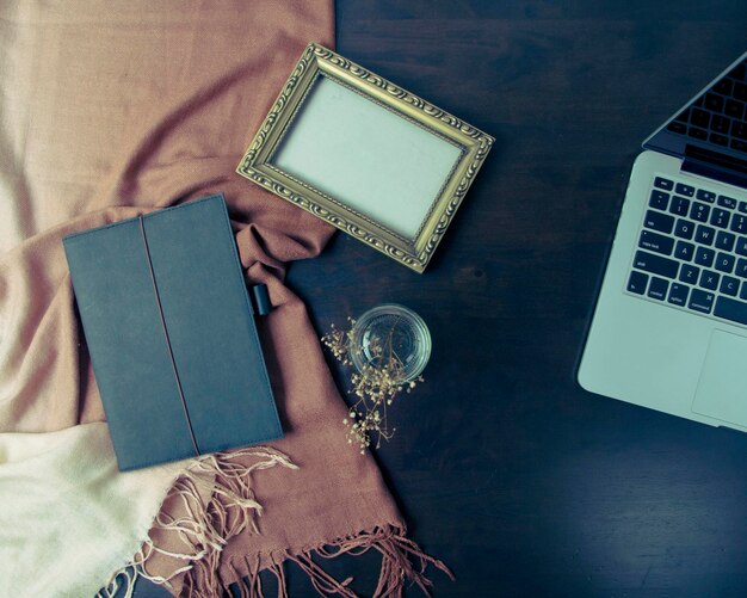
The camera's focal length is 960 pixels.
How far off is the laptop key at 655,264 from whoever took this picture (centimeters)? 85.1 centimeters
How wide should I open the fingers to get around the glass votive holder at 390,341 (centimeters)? 7.3 centimeters
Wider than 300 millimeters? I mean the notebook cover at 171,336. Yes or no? no
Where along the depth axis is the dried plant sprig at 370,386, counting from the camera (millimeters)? 860 millimeters
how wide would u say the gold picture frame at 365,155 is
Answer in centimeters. 18.7 centimeters
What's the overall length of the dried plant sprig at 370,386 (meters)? 0.116 meters
